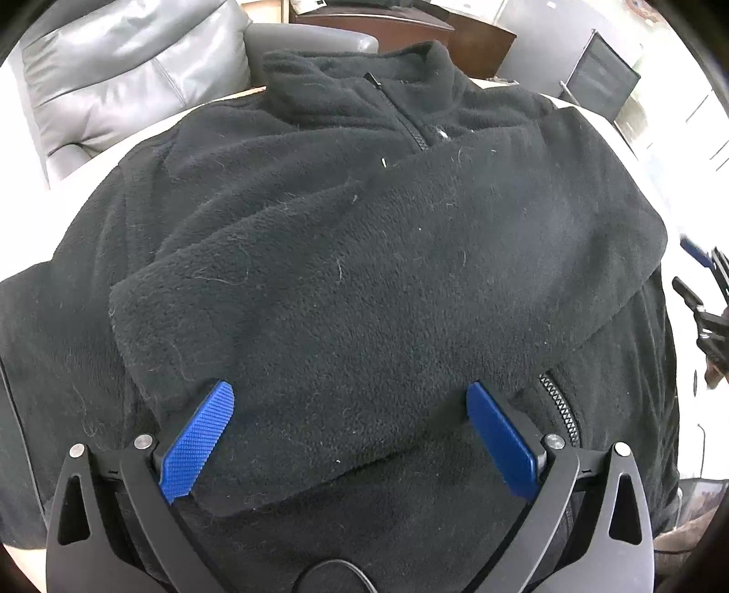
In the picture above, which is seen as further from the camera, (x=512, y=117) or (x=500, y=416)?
(x=512, y=117)

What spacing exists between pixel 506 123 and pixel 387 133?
10.0 centimetres

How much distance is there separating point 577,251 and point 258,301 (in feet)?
0.54

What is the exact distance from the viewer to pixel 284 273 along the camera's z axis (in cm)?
10.4

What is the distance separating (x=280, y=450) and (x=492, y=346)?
93 millimetres

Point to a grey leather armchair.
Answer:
[123, 78]

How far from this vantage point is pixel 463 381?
102 millimetres

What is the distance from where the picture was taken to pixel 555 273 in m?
0.11

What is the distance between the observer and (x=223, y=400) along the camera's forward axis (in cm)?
9.1

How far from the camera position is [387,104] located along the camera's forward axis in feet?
0.51

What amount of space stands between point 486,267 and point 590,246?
0.09 meters

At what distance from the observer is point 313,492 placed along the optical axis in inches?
3.73

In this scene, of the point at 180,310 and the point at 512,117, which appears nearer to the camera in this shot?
the point at 180,310

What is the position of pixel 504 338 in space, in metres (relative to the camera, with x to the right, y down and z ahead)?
(0.063, 0.015, 0.105)

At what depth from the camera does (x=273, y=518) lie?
0.09 meters

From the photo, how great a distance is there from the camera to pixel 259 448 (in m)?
0.09

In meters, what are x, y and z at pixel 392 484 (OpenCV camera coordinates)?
(0.015, 0.075, 0.097)
